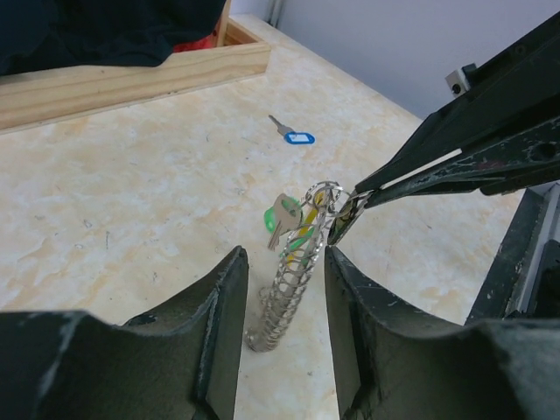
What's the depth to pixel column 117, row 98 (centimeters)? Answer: 41.5
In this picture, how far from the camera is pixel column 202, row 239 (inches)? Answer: 12.9
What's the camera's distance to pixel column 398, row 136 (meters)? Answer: 0.590
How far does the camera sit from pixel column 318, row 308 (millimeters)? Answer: 310
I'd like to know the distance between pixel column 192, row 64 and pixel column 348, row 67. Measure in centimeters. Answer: 44.7
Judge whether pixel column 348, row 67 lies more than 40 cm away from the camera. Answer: Yes.
